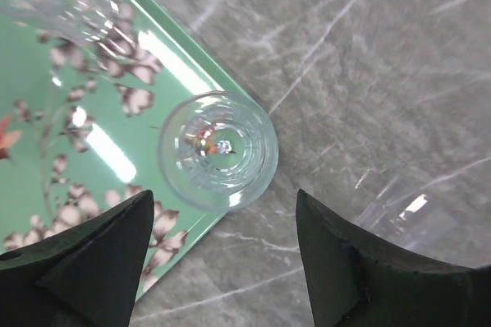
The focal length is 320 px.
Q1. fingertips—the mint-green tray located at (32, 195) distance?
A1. The mint-green tray located at (32, 195) is 26.2 centimetres away.

